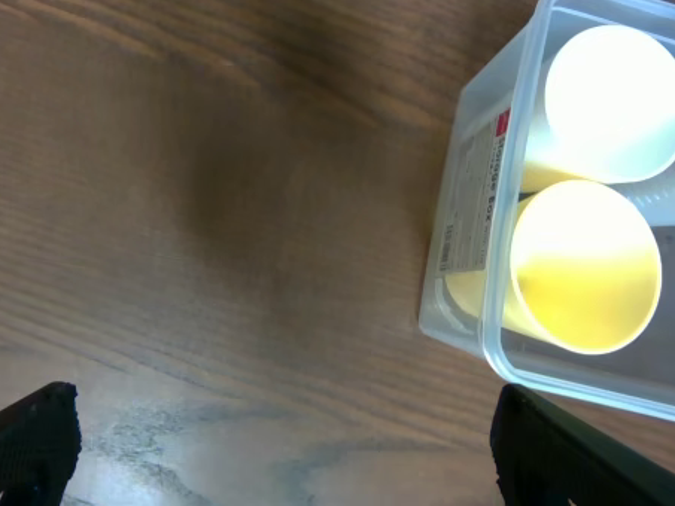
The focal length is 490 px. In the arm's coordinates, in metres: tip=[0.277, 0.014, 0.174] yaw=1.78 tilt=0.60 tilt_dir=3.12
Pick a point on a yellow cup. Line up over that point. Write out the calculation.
Yellow cup: pixel (581, 298)
Spot straight below the gripper: (229, 336)
Error right in the picture ≈ 0.173 m
Error up in the picture ≈ 0.022 m
Picture right, in the arm's axes = (cos(yaw), sin(yaw)) = (cos(1.78), sin(1.78)) = (-0.208, 0.978)
Picture up, in the arm's axes = (-sin(yaw), cos(yaw)) = (-0.978, -0.208)
Move = error right * picture right + error up * picture up = 0.173 * (-0.208, 0.978) + 0.022 * (-0.978, -0.208) = (-0.057, 0.165) m
Goal = tip + move = (0.277, 0.014) + (-0.057, 0.165) = (0.220, 0.179) m
Length of the move = sqrt((-0.057)^2 + 0.165^2) = 0.175 m
Lined up before the move (within 0.02 m)? 0.175 >= 0.02, so no
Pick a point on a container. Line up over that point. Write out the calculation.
Container: pixel (674, 378)
Spot straight below the gripper: (229, 336)
Error right in the picture ≈ 0.287 m
Error up in the picture ≈ -0.029 m
Picture right, in the arm's axes = (cos(yaw), sin(yaw)) = (cos(1.78), sin(1.78)) = (-0.208, 0.978)
Picture up, in the arm's axes = (-sin(yaw), cos(yaw)) = (-0.978, -0.208)
Move = error right * picture right + error up * picture up = 0.287 * (-0.208, 0.978) + (-0.029) * (-0.978, -0.208) = (-0.031, 0.287) m
Goal = tip + move = (0.277, 0.014) + (-0.031, 0.287) = (0.246, 0.301) m
Length of the move = sqrt((-0.031)^2 + 0.287^2) = 0.289 m
Lined up before the move (within 0.02 m)? 0.289 >= 0.02, so no
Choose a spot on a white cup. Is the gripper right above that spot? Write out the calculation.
White cup: pixel (611, 118)
Spot straight below the gripper: (229, 336)
Error right in the picture ≈ 0.173 m
Error up in the picture ≈ 0.107 m
Picture right, in the arm's axes = (cos(yaw), sin(yaw)) = (cos(1.78), sin(1.78)) = (-0.208, 0.978)
Picture up, in the arm's axes = (-sin(yaw), cos(yaw)) = (-0.978, -0.208)
Move = error right * picture right + error up * picture up = 0.173 * (-0.208, 0.978) + 0.107 * (-0.978, -0.208) = (-0.141, 0.147) m
Goal = tip + move = (0.277, 0.014) + (-0.141, 0.147) = (0.136, 0.161) m
Length of the move = sqrt((-0.141)^2 + 0.147^2) = 0.204 m
Lined up (within 0.02 m)? 0.204 >= 0.02, so no
